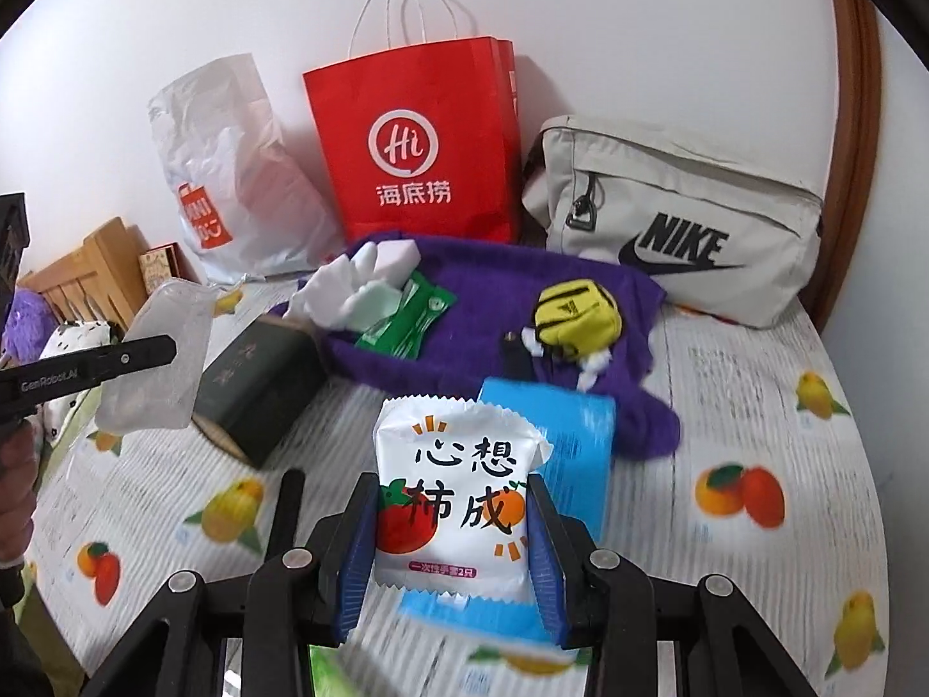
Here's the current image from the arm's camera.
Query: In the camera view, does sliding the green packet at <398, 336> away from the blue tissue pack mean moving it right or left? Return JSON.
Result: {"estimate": "left"}
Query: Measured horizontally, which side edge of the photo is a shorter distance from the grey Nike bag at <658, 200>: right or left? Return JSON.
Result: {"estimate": "right"}
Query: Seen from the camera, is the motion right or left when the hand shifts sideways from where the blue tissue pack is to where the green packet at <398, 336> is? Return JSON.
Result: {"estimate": "left"}
